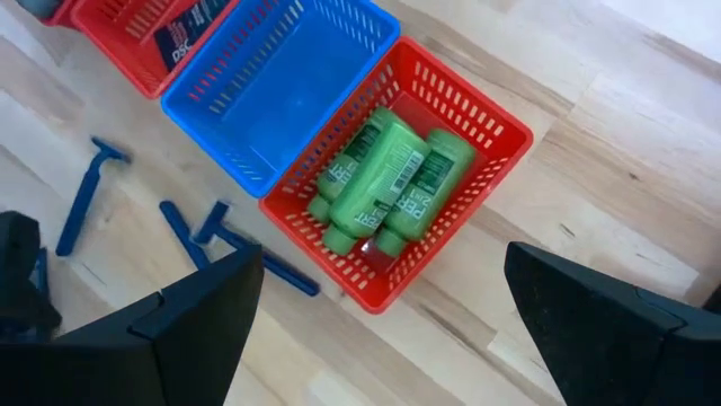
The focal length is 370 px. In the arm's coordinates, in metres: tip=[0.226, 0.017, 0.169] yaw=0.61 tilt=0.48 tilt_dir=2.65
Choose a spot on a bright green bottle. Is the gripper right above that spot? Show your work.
Bright green bottle: at (334, 178)
Where the gripper would land: (424, 243)
Error right in the image ~ -0.066 m
Error up in the image ~ 0.046 m
Image right, in the arm's axes = (cos(yaw), sin(yaw)) = (cos(0.61), sin(0.61)) = (0.820, 0.573)
Image up, in the arm's axes = (-sin(yaw), cos(yaw)) = (-0.573, 0.820)
Move = error right * image right + error up * image up = -0.066 * (0.820, 0.573) + 0.046 * (-0.573, 0.820) = (-0.080, 0.000) m
Goal = tip + move = (0.226, 0.017) + (-0.080, 0.000) = (0.146, 0.017) m
Length of the move = sqrt((-0.080)**2 + 0.000**2) = 0.080 m
Lined up (within 0.02 m)? 0.080 >= 0.02, so no
